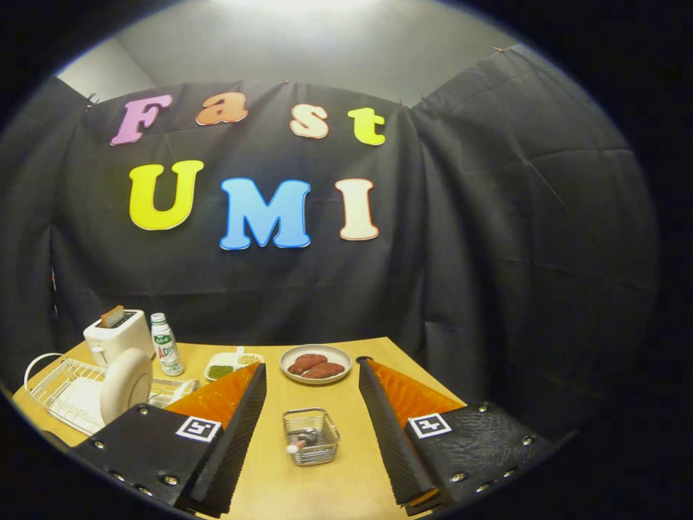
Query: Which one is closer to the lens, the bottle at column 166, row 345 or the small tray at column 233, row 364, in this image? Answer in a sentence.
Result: It looks like the bottle is nearer.
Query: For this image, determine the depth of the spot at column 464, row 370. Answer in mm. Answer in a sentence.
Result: It's about 793 mm away.
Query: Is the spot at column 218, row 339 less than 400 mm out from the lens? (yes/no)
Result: No.
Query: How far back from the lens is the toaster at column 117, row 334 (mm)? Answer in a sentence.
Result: I'd say 311 mm.
